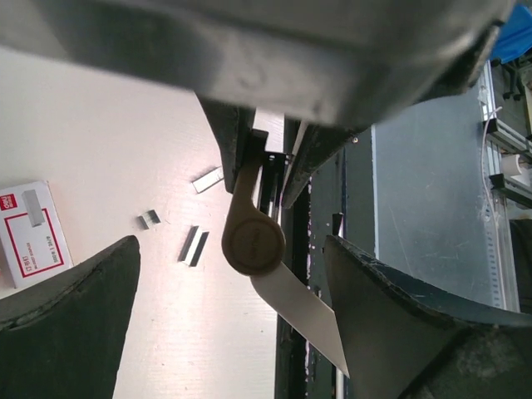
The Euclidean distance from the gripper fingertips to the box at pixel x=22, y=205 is 17.7 cm.
